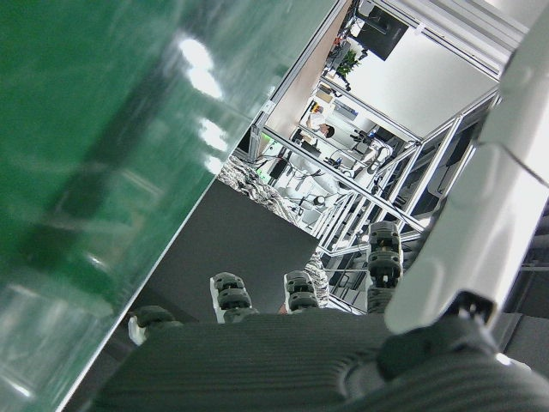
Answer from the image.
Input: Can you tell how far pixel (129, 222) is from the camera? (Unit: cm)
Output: 19.0 cm
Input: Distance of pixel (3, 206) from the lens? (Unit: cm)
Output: 12.2 cm
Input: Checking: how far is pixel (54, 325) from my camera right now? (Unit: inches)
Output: 7.1 in
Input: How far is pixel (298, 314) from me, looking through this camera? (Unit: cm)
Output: 11.0 cm
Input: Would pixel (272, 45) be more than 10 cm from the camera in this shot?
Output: yes
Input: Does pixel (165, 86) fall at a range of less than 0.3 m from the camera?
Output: yes
